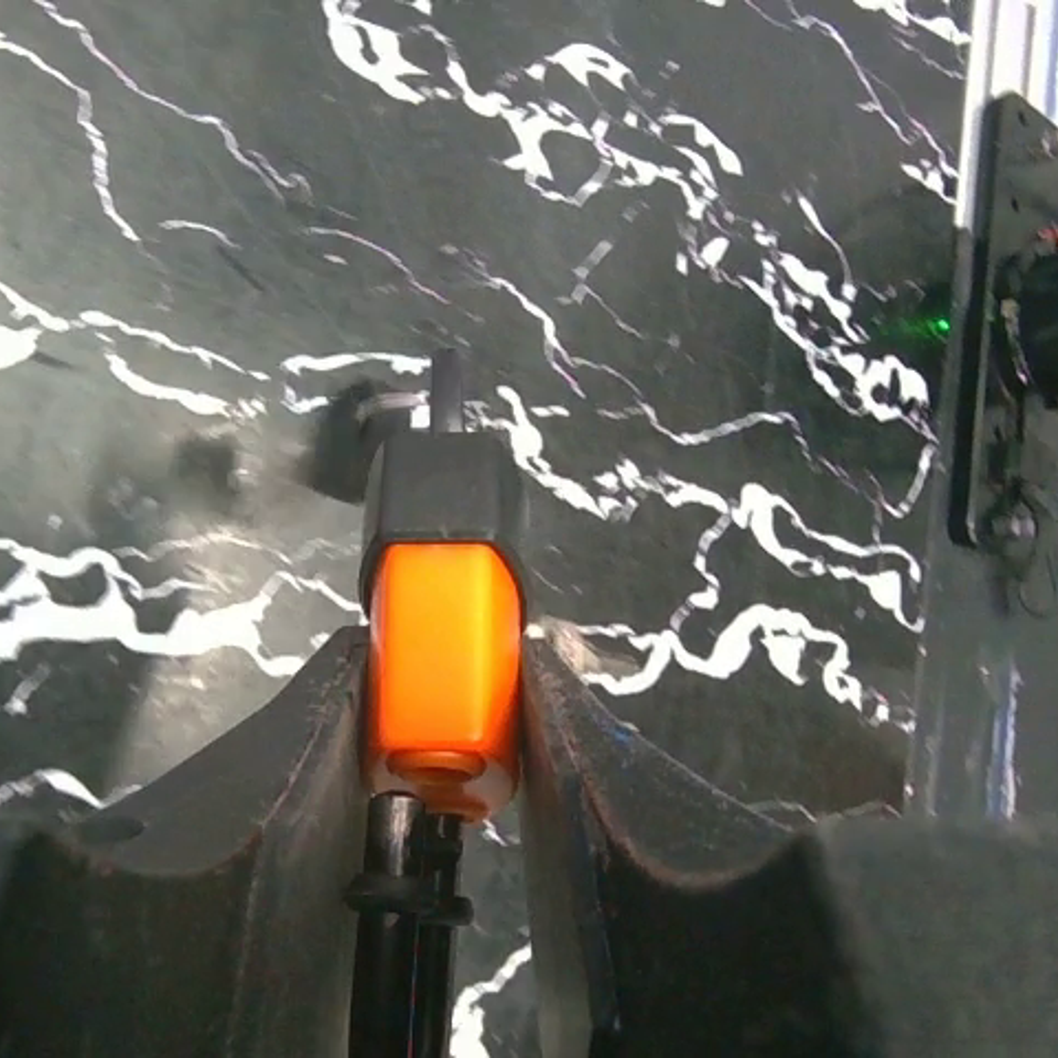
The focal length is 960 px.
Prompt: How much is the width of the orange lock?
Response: 2 cm, roughly.

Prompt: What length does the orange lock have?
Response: 3 cm, roughly.

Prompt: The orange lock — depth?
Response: Close to 11 cm.

